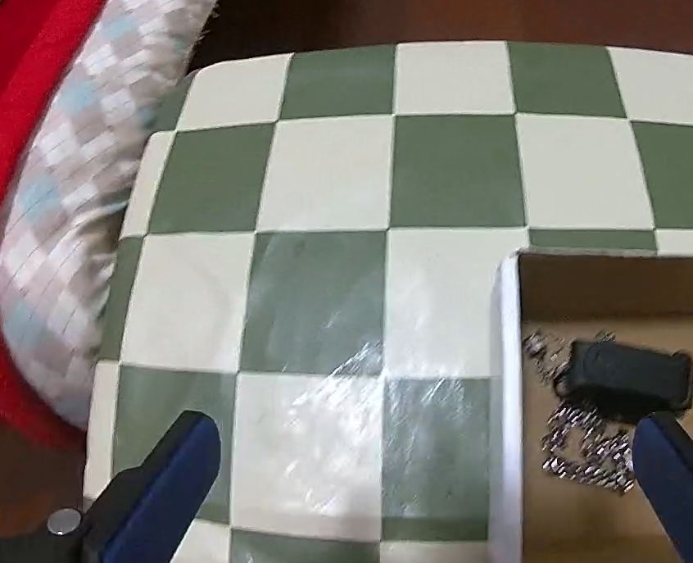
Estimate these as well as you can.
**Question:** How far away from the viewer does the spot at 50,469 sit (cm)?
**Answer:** 69.3 centimetres

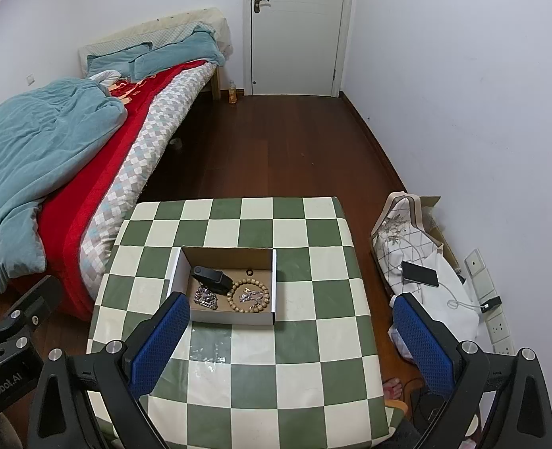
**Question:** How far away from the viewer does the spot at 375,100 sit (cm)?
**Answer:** 142.5 centimetres

